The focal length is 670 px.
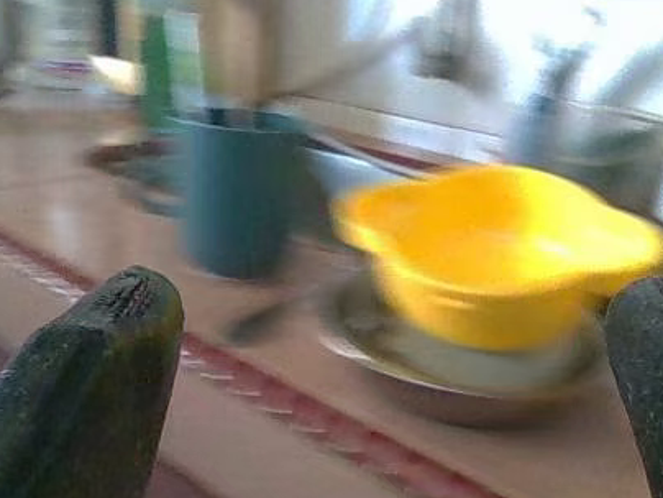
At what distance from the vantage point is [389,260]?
308 mm

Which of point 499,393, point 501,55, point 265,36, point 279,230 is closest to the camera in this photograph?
point 499,393

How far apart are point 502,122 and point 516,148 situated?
8.3cm

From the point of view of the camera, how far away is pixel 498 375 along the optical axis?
0.973 feet

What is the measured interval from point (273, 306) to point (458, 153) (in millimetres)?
526

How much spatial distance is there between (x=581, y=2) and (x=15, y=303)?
63.3cm

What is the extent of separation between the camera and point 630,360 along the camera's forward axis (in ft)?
0.30

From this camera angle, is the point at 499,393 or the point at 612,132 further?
the point at 612,132

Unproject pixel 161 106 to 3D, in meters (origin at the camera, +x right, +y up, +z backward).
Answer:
(-0.203, 0.170, -0.802)

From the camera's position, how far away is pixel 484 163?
823 millimetres

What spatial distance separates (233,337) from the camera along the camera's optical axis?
347mm

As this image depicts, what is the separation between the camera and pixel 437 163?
2.632ft

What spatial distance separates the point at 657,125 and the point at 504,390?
452mm

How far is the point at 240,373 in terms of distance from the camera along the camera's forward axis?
320mm

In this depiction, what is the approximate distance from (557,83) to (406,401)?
1.659ft

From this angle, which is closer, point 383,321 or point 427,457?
point 427,457

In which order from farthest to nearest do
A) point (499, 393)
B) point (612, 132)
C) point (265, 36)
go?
point (265, 36) > point (612, 132) > point (499, 393)

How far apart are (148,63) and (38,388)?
0.78 m

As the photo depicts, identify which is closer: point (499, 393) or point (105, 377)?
point (105, 377)

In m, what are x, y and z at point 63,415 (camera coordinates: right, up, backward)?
(-0.025, -0.016, -0.063)

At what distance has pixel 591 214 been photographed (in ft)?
1.05

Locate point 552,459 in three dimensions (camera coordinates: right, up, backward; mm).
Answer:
(92, -87, -269)

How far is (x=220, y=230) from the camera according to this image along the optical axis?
0.40m
